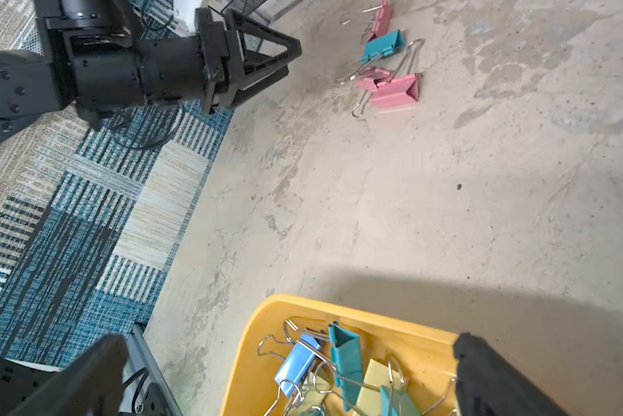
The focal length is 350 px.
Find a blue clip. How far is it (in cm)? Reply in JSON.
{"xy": [392, 42], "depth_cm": 40.0}
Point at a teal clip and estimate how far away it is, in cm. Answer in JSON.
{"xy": [347, 355], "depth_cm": 24.9}
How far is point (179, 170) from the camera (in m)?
0.797
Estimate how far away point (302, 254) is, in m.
0.397
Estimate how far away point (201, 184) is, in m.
0.821
